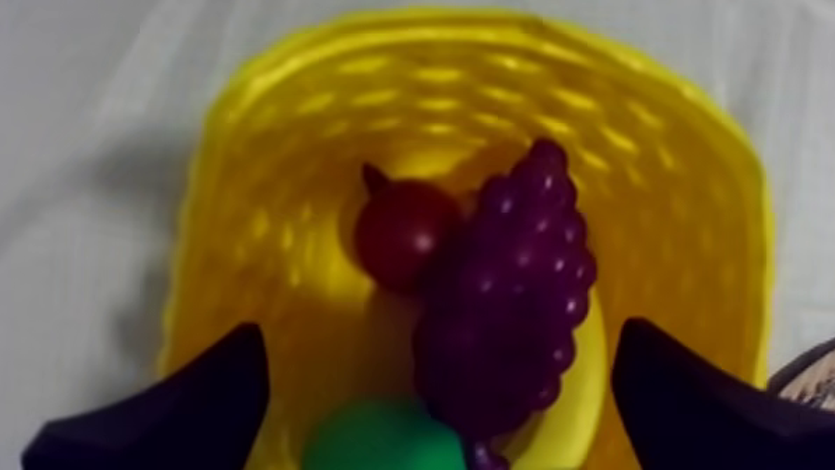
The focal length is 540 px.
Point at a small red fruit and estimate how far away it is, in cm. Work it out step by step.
Pixel: (407, 230)
Edge pixels: (383, 287), (416, 180)
Size in the image = √((416 - 383)² + (287 - 180)²) = 112 px
Actual size ≈ 5.2 cm
Distance from the camera = focal length · actual size / size in the image = 540 · 5.2 / 112 = 25.1 cm
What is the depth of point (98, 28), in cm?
30.0
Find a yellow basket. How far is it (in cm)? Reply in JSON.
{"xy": [690, 182], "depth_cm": 20.1}
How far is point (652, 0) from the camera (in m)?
0.306
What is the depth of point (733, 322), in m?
0.173
